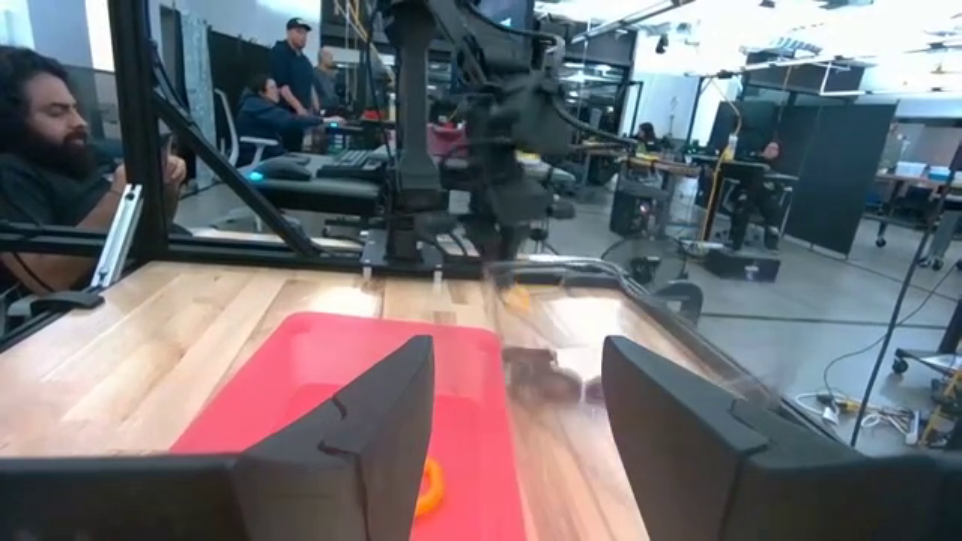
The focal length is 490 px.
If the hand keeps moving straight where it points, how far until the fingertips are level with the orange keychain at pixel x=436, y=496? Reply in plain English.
Ignoring sideways offset, the orange keychain at pixel x=436, y=496 is ahead of the fingertips along the gripper's pointing direction by 16.1 cm.

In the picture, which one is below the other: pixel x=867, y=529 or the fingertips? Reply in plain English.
In the picture, pixel x=867, y=529 is below the fingertips.

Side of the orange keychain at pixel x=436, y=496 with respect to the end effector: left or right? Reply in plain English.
With respect to the fingers, the orange keychain at pixel x=436, y=496 is located on the left.

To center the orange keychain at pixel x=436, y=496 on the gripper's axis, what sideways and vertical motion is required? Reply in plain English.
The in-plane displacement from the gripper axis to the orange keychain at pixel x=436, y=496 amounts to 3.8 cm to the left and 20.4 cm down.

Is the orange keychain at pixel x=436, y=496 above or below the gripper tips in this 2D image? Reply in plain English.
In the 2D image, the orange keychain at pixel x=436, y=496 is below the gripper tips.

